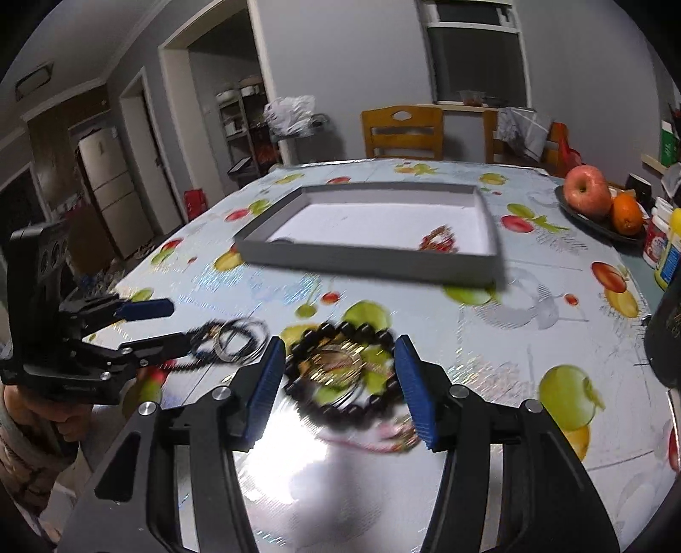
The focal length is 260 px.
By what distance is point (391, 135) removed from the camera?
3.731 feet

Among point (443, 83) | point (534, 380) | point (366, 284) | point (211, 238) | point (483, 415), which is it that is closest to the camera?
point (483, 415)

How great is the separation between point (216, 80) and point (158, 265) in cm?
270.8

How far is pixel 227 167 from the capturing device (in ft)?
7.973

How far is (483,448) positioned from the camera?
5.0cm

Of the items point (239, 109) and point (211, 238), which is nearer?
point (211, 238)

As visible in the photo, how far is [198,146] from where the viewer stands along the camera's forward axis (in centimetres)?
203.5

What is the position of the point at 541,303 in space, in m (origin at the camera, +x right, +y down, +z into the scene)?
(0.187, 0.023, 0.186)

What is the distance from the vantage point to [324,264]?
10.64 inches

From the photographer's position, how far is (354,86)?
44.17 inches

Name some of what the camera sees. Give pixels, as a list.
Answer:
- black bead bracelet (340, 374)

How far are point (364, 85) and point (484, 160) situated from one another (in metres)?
0.737

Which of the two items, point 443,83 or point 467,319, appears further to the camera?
point 443,83

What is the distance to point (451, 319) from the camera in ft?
0.650

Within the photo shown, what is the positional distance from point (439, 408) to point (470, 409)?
10 millimetres

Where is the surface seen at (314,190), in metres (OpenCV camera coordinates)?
(-0.040, -0.153, 0.435)

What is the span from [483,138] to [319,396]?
1.385 m

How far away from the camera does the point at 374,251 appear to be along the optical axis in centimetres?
23.7
